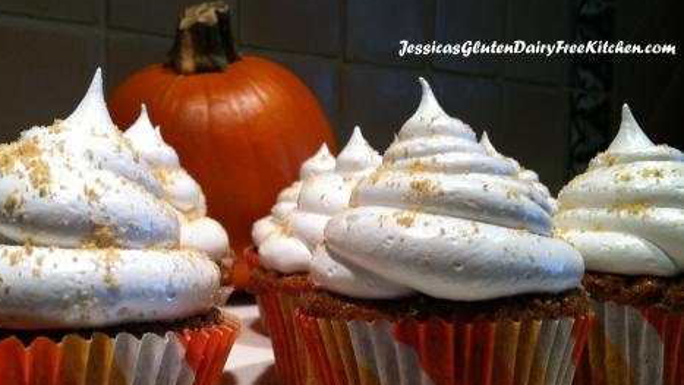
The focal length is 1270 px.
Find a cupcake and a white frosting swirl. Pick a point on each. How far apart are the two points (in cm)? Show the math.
Cupcake: pixel (444, 314), depth ≈ 29.6 cm
White frosting swirl: pixel (445, 223), depth ≈ 29.6 cm
Difference across the image ≈ 2.1 cm
Depth difference = 29.6 - 29.6 = 0.0 cm
Straight-line distance = √(difference across the image² + depth difference²) = √(2.1² + 0.0²) = 2.1 cm
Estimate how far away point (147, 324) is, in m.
0.286
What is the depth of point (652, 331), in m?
0.336
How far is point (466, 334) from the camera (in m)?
0.294
